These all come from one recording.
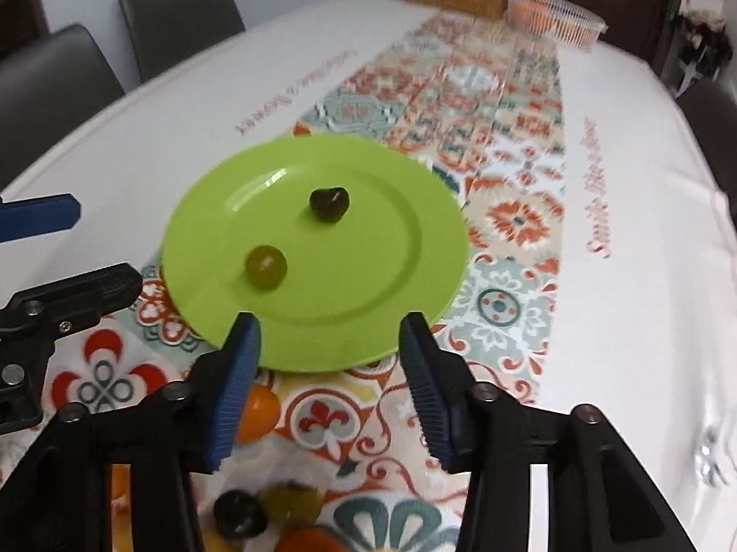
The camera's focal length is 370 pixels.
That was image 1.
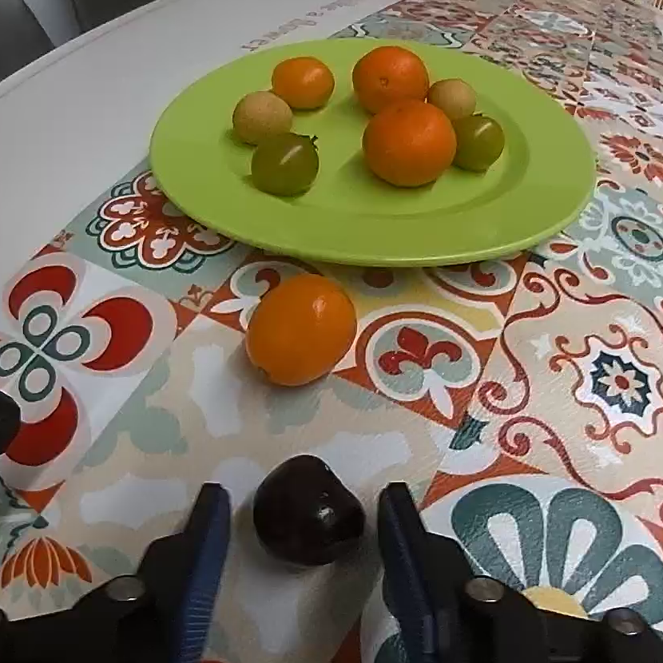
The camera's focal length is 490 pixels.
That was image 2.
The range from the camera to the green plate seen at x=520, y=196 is 19 cm.
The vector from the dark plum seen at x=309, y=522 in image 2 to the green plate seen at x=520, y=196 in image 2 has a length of 16 cm.
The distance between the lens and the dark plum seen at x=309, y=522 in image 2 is 11 cm.
